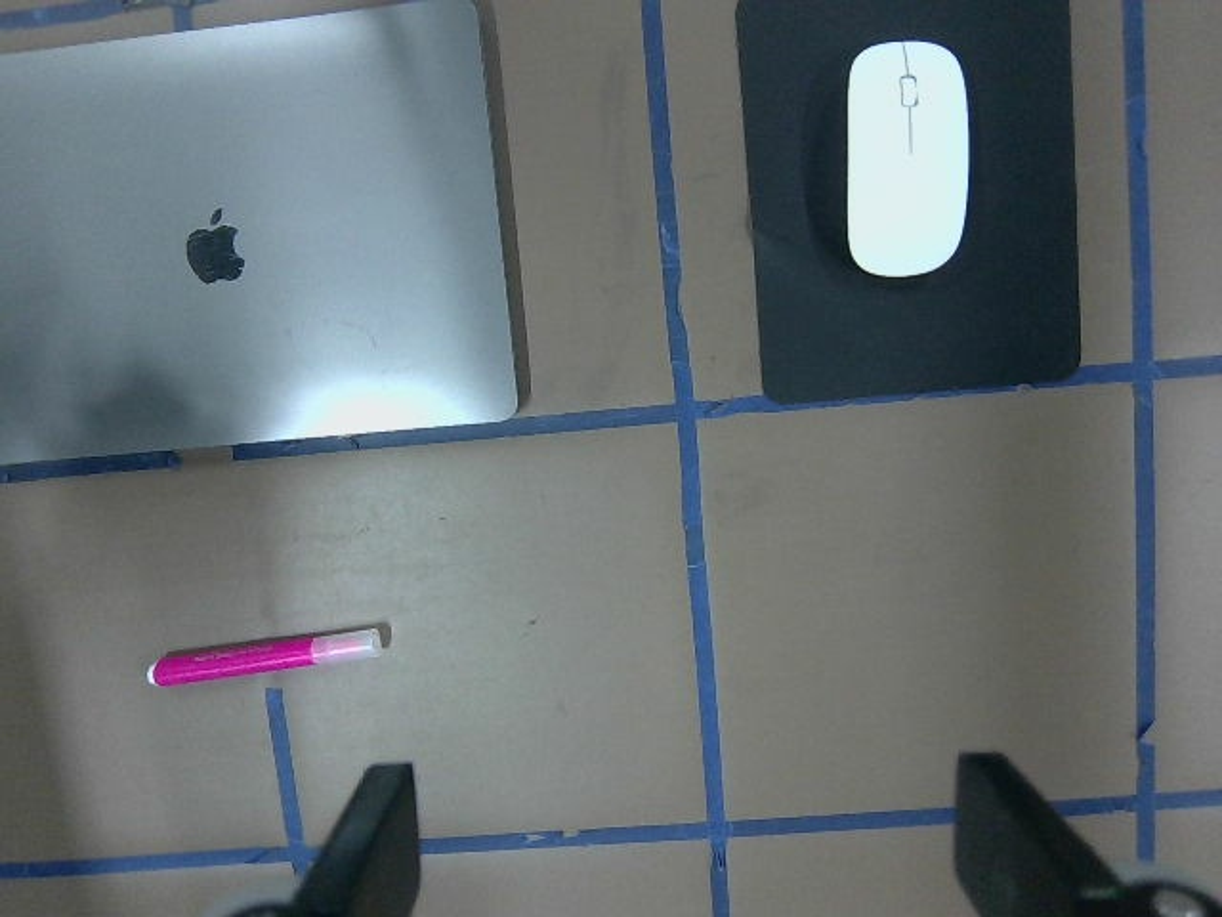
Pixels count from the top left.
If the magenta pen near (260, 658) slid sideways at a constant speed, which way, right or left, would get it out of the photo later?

Right

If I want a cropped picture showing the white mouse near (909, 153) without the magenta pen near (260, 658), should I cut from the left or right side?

Left

